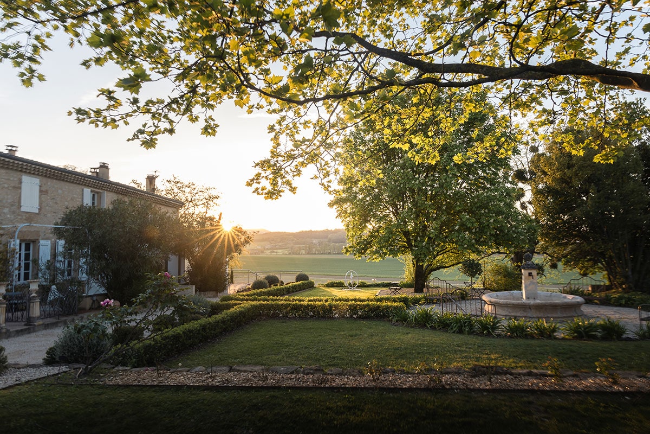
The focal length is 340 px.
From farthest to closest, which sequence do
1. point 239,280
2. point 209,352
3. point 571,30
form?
point 239,280
point 209,352
point 571,30

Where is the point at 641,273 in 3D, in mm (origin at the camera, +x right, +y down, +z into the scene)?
(15694, 2779, 16812)

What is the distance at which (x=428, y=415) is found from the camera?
4.09 metres

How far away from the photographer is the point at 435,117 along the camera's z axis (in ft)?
24.9

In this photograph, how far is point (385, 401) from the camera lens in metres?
4.49

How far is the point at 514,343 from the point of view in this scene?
7973 mm

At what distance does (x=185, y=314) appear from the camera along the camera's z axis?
21.0 feet

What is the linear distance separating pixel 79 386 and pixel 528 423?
20.4ft

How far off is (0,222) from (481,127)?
62.2 feet

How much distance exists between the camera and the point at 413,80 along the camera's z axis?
543 centimetres

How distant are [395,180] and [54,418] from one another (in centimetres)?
1574

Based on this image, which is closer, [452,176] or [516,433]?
[516,433]

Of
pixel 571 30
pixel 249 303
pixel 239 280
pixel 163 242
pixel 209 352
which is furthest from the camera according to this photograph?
pixel 239 280

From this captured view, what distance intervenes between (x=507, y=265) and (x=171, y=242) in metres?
19.4

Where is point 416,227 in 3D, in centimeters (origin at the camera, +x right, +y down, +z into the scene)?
(472, 52, 1744)

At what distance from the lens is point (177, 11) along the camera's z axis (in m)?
4.17

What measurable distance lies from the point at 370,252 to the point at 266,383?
13.3 meters

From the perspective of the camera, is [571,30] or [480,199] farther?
[480,199]

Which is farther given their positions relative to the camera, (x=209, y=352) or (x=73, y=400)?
(x=209, y=352)

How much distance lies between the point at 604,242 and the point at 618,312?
20.3ft

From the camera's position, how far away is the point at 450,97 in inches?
274

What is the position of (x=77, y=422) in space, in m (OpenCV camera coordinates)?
(-2.89, 2.40, 3.97)

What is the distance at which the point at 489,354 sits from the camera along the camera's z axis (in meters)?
7.04
